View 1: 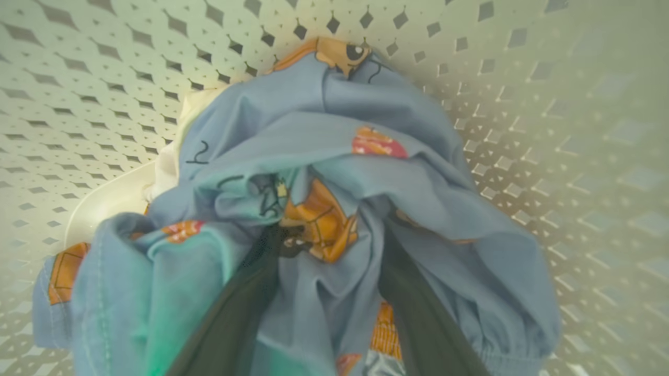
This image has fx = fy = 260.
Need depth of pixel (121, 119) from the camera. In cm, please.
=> That's 10.2 centimetres.
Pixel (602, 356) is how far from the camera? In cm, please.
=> 13.3 centimetres from the camera.
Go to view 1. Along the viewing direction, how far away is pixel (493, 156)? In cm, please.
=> Its depth is about 14.9 centimetres.
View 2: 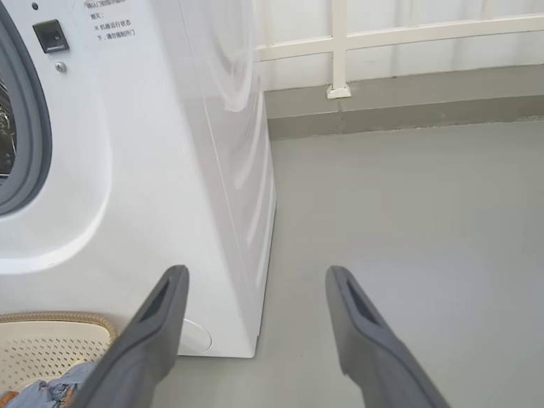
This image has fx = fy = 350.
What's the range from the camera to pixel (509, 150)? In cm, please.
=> Maybe 86.9 centimetres.
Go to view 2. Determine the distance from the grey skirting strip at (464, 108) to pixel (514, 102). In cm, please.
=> 12.0 centimetres or so.
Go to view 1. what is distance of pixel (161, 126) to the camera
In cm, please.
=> It's roughly 11.3 centimetres from the lens.
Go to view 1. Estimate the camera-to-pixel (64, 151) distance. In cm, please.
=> Its depth is about 10.5 centimetres.
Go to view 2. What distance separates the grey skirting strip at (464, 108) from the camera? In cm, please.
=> It's about 98.8 centimetres away.
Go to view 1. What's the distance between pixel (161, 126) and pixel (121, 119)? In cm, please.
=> Around 1.5 centimetres, point to point.
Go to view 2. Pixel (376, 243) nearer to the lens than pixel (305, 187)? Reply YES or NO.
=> YES
